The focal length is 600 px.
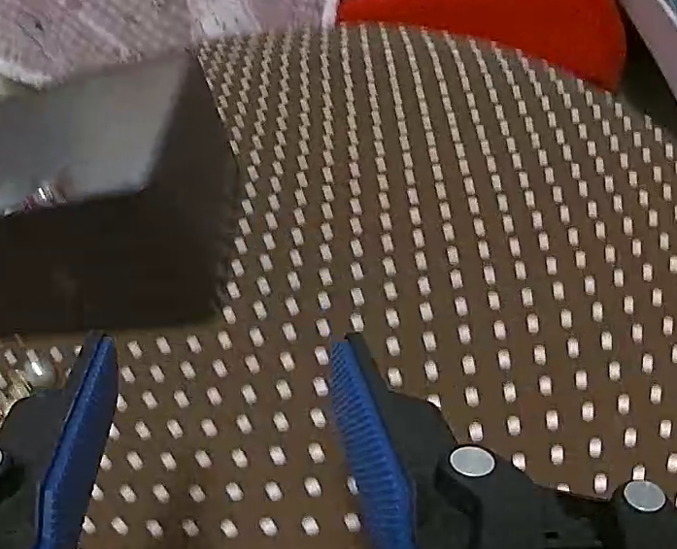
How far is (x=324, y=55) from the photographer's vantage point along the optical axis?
329mm

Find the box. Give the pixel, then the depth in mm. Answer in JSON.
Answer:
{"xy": [69, 217], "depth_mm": 176}

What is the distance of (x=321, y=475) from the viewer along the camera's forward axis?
0.552 ft

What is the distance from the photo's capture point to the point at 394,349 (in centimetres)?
19.6

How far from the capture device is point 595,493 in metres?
0.15

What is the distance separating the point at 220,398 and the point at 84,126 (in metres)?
0.11

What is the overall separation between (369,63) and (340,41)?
0.04m

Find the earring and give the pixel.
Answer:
(30,377)

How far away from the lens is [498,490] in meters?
0.08

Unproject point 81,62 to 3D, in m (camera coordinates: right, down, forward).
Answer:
(-0.451, -0.376, 0.956)

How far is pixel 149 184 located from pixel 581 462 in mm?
150

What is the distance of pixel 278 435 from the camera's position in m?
0.18

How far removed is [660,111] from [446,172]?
1.30m

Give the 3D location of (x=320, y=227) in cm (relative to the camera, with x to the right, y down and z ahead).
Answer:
(-0.7, -1.8, 23.8)

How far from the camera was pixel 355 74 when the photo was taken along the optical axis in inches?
12.18

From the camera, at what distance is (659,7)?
911mm

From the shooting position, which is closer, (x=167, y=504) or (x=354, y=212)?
(x=167, y=504)

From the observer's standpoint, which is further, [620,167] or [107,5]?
[107,5]

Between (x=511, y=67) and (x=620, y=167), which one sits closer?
(x=620, y=167)
